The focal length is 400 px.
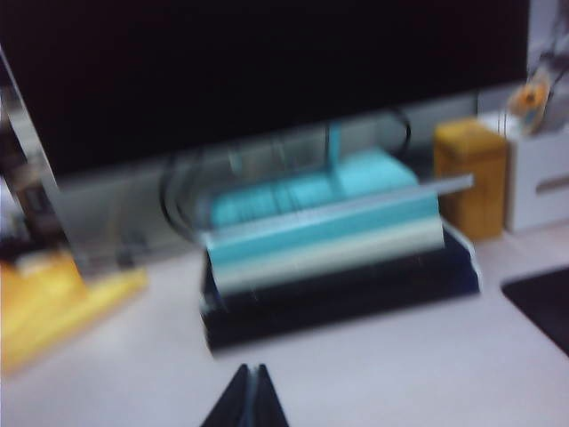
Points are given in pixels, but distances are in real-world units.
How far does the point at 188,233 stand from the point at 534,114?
503 mm

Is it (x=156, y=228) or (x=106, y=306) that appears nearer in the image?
(x=106, y=306)

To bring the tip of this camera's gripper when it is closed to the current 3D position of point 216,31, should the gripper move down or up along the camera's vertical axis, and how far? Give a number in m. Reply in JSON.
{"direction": "up", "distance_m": 0.212}

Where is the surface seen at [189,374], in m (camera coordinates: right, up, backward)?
(-0.100, -0.162, -0.406)

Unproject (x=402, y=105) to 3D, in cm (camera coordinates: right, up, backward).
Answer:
(12.6, 11.9, -45.3)

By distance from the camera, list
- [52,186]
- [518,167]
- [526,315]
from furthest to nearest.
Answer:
[52,186] > [518,167] > [526,315]

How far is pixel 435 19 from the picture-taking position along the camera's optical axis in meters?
0.420

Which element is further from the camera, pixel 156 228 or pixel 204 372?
pixel 156 228

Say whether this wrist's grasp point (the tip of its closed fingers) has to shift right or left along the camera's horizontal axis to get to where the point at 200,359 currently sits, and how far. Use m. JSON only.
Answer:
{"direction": "left", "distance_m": 0.084}

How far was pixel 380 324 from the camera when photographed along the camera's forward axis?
422 mm

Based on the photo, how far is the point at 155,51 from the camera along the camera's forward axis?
39.2 cm

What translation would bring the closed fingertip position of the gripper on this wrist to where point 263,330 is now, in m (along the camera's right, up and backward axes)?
(-0.018, -0.086, -0.326)

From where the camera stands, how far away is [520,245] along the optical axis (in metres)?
0.507

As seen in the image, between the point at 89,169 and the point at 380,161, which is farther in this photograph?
the point at 380,161

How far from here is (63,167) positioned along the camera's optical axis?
0.422 meters

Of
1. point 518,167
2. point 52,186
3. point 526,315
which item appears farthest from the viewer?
point 52,186

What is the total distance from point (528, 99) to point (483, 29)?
0.109m

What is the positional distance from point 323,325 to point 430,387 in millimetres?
123

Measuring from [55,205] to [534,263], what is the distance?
0.663 meters

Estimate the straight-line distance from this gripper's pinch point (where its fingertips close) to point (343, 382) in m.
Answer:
0.297

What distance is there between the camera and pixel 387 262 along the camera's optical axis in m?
0.434

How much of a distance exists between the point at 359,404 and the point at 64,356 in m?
0.340

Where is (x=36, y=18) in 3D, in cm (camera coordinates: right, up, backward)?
(-23.0, 17.6, -36.6)

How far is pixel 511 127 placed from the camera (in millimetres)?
506

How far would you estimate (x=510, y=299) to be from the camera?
1.374ft

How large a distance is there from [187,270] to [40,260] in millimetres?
233

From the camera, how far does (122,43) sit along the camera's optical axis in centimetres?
38.5
